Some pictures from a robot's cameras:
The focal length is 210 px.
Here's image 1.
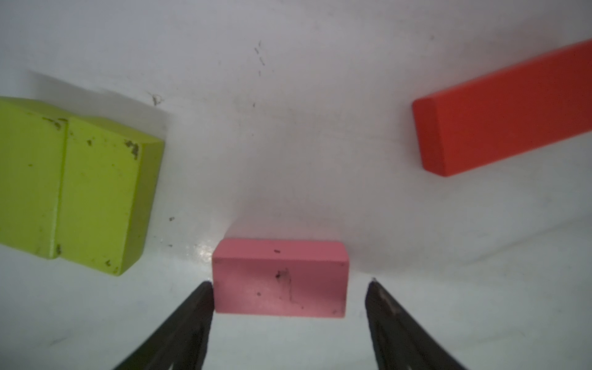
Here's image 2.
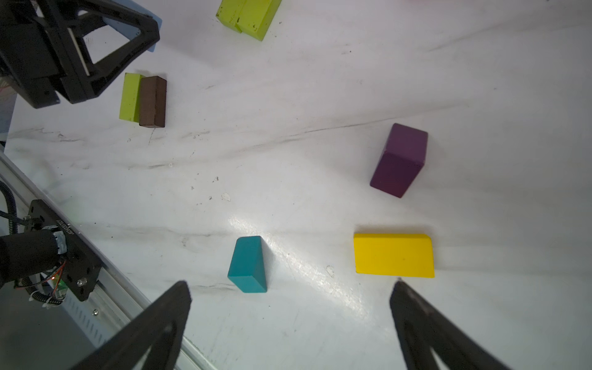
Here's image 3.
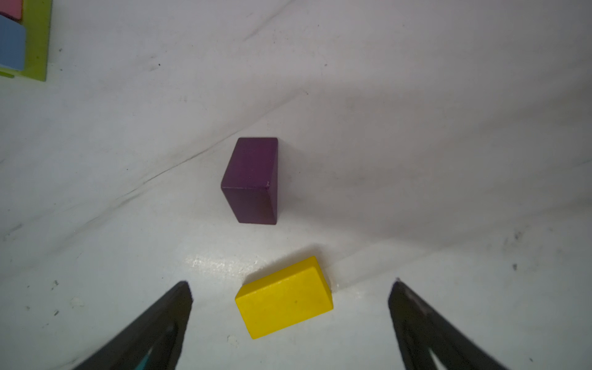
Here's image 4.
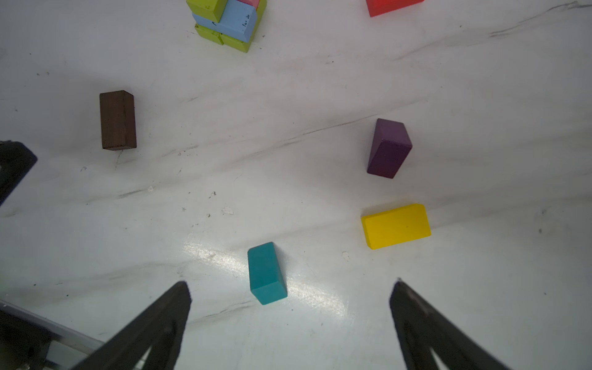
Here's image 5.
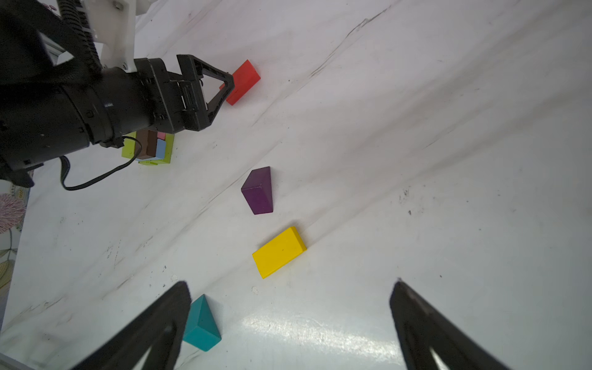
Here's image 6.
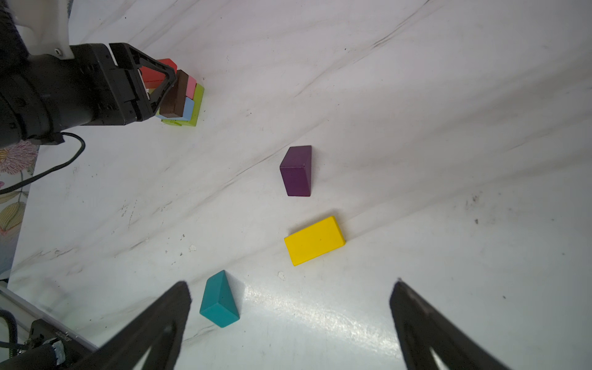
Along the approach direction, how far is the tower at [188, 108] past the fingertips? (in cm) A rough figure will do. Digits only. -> 25
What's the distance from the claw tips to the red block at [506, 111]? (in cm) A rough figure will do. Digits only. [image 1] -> 11
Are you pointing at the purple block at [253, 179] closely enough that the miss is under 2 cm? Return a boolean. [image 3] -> false
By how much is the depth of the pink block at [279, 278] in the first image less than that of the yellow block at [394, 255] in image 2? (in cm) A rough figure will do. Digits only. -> 9
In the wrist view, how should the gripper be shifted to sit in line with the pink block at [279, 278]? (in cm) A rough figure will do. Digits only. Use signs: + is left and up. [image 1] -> +0, +1
